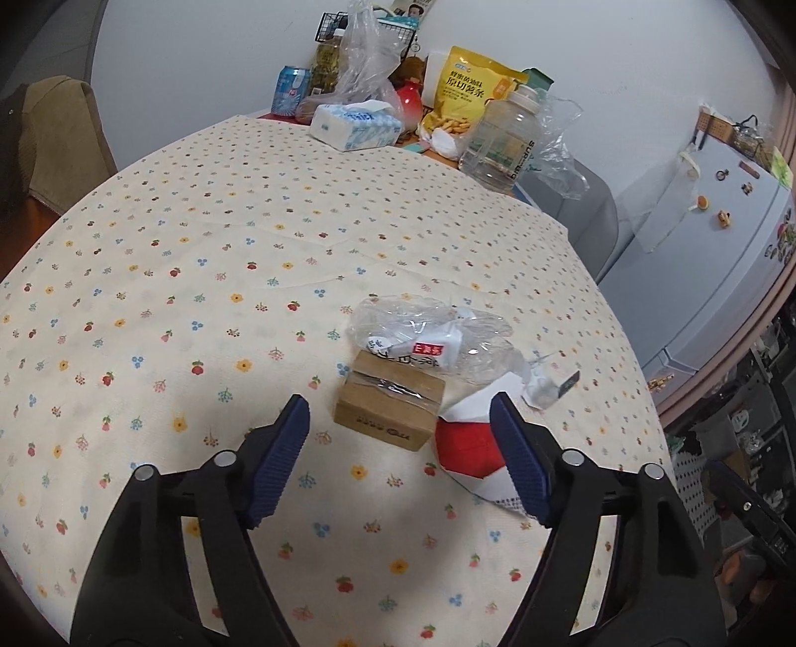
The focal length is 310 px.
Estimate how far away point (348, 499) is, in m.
0.119
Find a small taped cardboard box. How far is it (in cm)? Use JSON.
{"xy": [388, 400], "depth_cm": 13.3}
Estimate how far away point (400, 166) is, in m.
0.441
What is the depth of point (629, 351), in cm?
31.8
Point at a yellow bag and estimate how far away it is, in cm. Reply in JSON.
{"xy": [471, 79], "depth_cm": 56.7}
